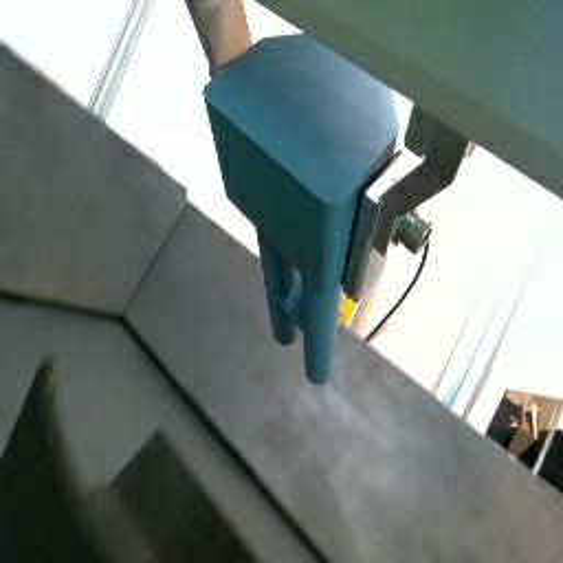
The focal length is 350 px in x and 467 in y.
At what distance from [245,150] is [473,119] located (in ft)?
0.259

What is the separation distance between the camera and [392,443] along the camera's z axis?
370 mm

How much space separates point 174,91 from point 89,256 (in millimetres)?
526

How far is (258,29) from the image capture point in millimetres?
782

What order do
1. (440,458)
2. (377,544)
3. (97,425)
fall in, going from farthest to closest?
(440,458), (377,544), (97,425)

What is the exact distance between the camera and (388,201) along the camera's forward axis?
0.106 metres

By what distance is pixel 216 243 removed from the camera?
0.546 meters

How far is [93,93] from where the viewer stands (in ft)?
2.963

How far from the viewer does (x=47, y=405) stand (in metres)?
0.153

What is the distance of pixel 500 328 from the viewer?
0.448 metres

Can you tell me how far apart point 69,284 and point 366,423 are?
1.161ft

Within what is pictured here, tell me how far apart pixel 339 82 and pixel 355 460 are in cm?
30.8

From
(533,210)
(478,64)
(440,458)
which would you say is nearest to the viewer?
(478,64)

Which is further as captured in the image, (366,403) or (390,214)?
(366,403)

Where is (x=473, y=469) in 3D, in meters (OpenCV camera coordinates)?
(0.209, 0.147, 0.358)

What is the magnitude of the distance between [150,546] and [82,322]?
250 millimetres

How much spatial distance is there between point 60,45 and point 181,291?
2.352 ft

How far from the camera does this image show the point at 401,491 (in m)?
0.341

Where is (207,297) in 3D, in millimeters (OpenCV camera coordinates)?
(-93, 15, 477)

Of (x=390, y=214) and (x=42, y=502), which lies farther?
(x=42, y=502)

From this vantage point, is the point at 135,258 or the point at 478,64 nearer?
the point at 478,64

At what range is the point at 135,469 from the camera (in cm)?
23.2

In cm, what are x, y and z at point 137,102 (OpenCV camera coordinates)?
(-34.7, -34.4, 86.4)
